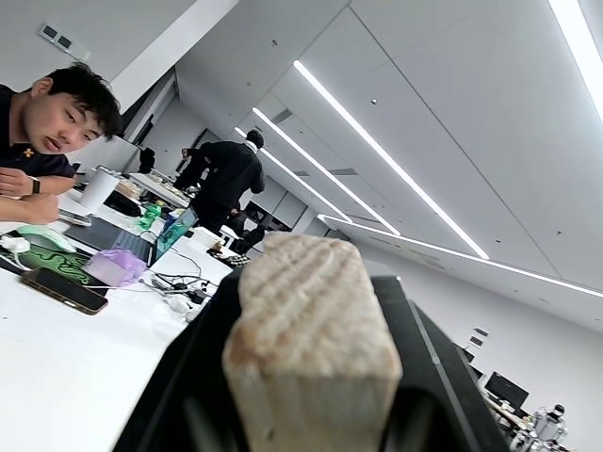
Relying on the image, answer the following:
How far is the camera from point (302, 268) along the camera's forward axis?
0.250ft

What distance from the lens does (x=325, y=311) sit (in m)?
0.065

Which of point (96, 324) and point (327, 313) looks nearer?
point (327, 313)

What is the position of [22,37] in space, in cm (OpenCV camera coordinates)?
(-169.8, -124.8, 163.1)

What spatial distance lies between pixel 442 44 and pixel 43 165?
7.691ft

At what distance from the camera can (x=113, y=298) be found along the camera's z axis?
2.224ft

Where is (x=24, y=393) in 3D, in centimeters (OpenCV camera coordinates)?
(-35.2, 18.2, 34.6)

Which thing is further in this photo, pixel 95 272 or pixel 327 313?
pixel 95 272

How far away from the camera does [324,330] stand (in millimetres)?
61

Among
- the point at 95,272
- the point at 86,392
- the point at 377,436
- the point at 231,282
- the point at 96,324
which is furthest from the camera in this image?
the point at 95,272

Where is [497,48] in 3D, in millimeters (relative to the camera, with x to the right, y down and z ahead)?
(1176, -1230, 1758)

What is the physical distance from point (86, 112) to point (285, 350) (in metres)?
1.003

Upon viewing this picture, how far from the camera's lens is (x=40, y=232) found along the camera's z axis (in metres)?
0.681

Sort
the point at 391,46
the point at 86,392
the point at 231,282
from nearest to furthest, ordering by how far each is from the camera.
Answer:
the point at 231,282, the point at 86,392, the point at 391,46

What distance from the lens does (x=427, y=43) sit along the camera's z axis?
6.615 ft

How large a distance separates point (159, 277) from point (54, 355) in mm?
515

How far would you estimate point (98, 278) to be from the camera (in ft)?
2.291

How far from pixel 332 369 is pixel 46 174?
4.264ft

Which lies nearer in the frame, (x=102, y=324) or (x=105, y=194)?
(x=102, y=324)

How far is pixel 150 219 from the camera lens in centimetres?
138.1

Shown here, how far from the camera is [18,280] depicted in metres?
0.530

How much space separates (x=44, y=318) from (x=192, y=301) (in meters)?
0.438

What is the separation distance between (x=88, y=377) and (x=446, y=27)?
8.119ft
